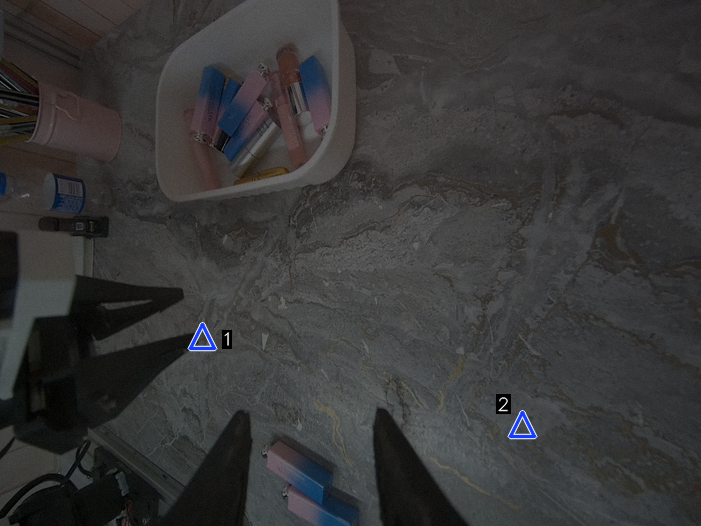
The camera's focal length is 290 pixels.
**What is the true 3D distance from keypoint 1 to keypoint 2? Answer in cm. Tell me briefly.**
Approximately 36.1 centimetres.

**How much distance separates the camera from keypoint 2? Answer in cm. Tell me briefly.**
23.5 centimetres.

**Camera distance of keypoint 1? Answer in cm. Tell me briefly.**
38.4 centimetres from the camera.

